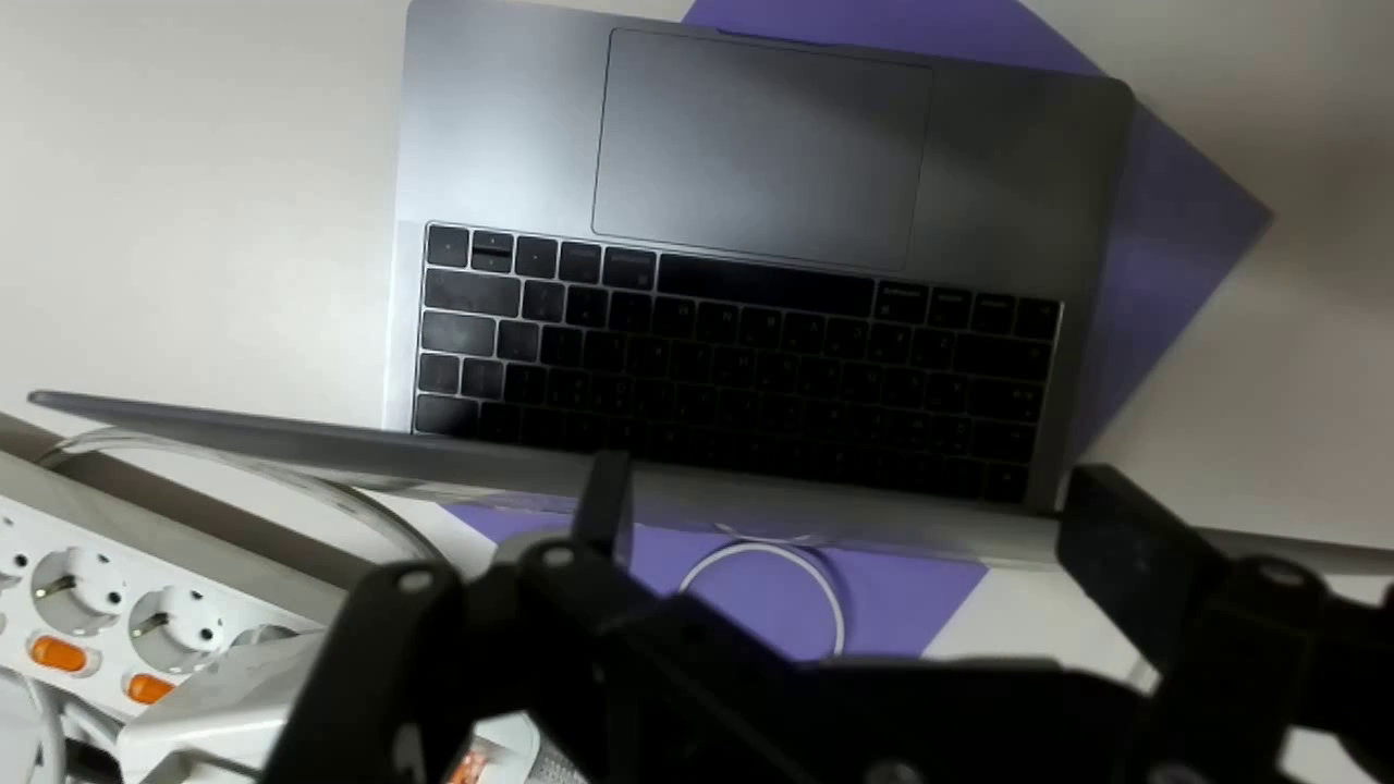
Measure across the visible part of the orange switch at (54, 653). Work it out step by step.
Real span ≈ 2.3 cm
Edge pixels: (32, 646), (86, 664)
Span in the image = √((86 - 32)² + (664 - 646)²) = 57 px
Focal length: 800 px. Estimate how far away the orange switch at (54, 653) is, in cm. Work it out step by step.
Distance from the camera = focal length × real span / span in the image = 800 × 2.3 / 57 = 32.3 cm
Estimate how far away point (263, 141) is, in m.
0.346
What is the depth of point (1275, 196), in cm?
35.1
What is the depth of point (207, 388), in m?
0.363
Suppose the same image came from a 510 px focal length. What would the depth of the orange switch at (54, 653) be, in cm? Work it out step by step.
Distance from the camera = focal length × real span / span in the image = 510 × 2.3 / 57 = 20.6 cm
